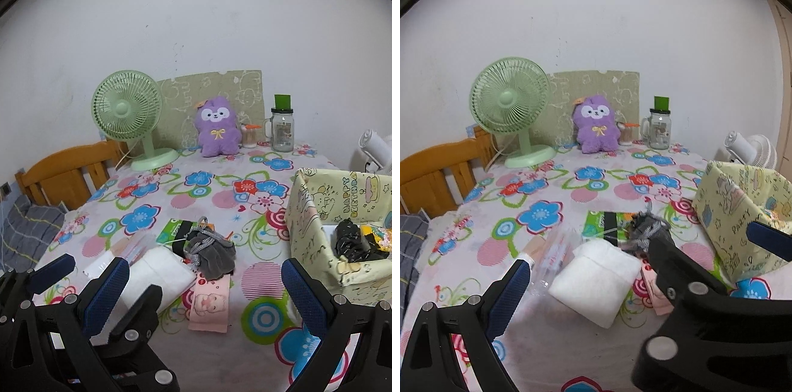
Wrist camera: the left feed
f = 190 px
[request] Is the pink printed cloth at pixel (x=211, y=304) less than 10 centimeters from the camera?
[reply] no
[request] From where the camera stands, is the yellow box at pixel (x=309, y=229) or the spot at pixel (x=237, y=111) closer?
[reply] Looks like the yellow box at pixel (x=309, y=229).
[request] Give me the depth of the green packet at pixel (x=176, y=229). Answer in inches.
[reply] Its depth is about 10.5 inches.
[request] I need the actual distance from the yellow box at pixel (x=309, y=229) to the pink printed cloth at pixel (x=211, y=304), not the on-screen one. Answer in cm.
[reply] About 12.6 centimeters, straight-line.
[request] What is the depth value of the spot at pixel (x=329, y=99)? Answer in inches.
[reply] Somewhere near 20.8 inches.
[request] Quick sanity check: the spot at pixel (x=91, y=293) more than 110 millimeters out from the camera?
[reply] no
